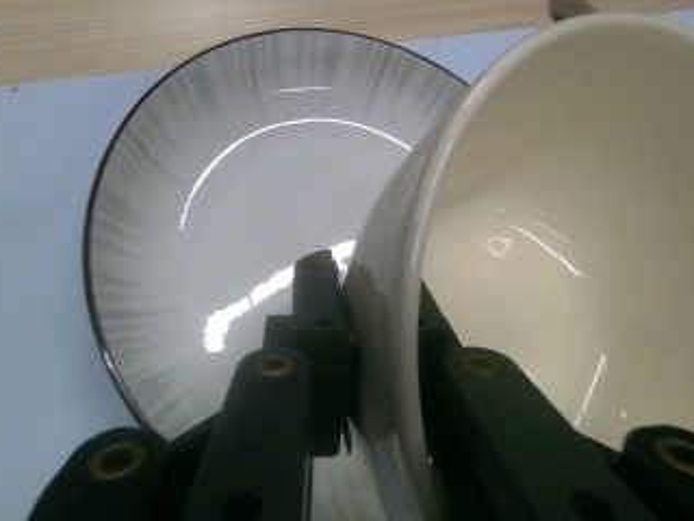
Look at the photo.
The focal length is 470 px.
Calculate the distance from the bowl near (595, 250) to point (415, 357).
The distance is about 9.9cm.
Depth check: which is nearer the camera, point (415, 357) or the bowl near (595, 250)?
Pretty sure it's point (415, 357).
distance from camera to the plate near (204, 237)?
About 16.5cm.
point (198, 268) further from lens than point (239, 27)
Write 1 for yes and 0 for no.
0
How far would I have to move to get from point (395, 27) to the plate near (204, 237) in a straight line?
approx 17.0cm
Guess how far point (163, 161) is from the lens.
Maybe 15.7cm.
